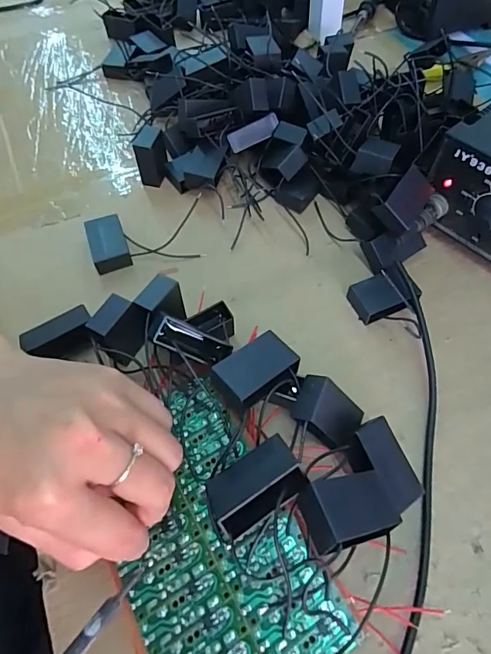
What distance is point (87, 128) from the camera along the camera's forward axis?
449 millimetres

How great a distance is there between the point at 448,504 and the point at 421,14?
0.58m

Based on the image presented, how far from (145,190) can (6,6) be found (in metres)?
0.44

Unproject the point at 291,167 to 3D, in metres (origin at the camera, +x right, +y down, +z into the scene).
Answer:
(0.041, -0.140, 0.361)

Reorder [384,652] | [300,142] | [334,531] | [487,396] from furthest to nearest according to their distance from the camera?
[300,142], [487,396], [384,652], [334,531]

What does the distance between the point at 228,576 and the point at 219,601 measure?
0.037ft

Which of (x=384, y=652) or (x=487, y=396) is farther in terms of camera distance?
(x=487, y=396)

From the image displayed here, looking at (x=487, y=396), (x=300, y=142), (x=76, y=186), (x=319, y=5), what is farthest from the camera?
(x=319, y=5)

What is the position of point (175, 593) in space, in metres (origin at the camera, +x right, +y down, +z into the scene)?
(-0.034, 0.132, 0.238)

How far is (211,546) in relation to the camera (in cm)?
24.6

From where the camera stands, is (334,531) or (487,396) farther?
(487,396)

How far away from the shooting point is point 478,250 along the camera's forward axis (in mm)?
339

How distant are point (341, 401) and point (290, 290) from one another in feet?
0.36

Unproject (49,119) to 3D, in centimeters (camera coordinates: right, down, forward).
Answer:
(-21.4, -23.0, 46.1)

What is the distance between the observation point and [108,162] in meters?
0.43

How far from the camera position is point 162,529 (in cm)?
25.1

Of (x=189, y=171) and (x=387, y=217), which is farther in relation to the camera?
(x=189, y=171)

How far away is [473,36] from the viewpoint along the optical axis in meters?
0.50

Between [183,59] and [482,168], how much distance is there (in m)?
0.32

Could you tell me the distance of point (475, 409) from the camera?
0.30 metres

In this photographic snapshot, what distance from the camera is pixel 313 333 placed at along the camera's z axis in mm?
333

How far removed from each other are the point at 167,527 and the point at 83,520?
7.6 centimetres

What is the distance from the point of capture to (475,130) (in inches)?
11.77
